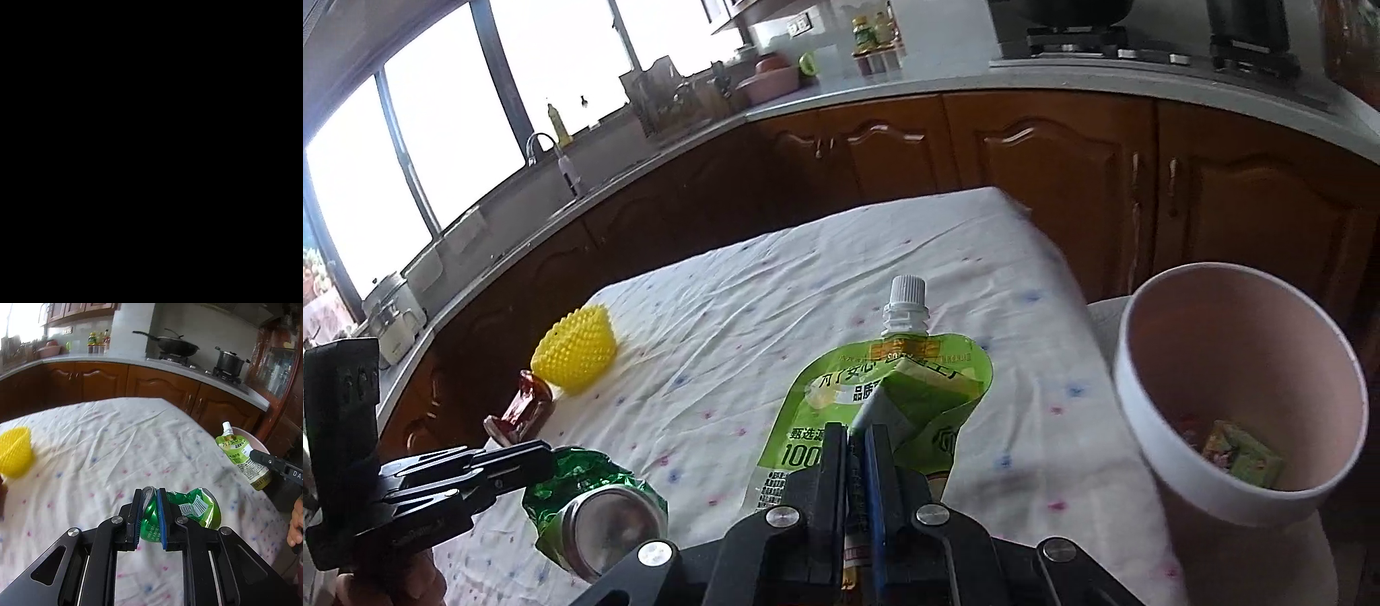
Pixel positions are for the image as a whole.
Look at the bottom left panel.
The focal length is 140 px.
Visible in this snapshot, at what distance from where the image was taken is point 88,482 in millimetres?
221

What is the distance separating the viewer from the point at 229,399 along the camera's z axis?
74.6 cm

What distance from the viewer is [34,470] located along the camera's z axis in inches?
8.11

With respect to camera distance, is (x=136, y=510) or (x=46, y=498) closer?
(x=136, y=510)

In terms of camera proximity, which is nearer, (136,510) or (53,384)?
(136,510)

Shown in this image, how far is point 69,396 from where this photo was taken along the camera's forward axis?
1.005 meters

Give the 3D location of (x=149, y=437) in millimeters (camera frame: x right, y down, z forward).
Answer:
(-4, -40, 343)

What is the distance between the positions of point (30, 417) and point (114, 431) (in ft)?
0.978

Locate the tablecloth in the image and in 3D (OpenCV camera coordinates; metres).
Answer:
(99, 447), at (-0.107, -0.014, 0.287)

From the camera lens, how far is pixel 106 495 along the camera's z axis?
21.1 centimetres

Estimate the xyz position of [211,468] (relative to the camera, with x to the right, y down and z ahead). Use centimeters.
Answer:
(13.2, 3.1, 30.0)

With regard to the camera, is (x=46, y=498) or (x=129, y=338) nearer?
(x=46, y=498)

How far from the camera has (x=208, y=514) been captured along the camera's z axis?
115mm

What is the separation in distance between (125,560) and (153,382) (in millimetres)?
887

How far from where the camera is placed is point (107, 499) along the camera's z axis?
20.6 cm

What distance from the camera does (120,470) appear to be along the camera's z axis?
0.254m

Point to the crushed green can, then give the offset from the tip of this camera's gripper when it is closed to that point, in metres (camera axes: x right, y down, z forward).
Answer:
(190,508), offset (0.037, 0.011, -0.014)

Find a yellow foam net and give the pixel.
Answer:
(11, 455)

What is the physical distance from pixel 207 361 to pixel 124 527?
1.412 meters
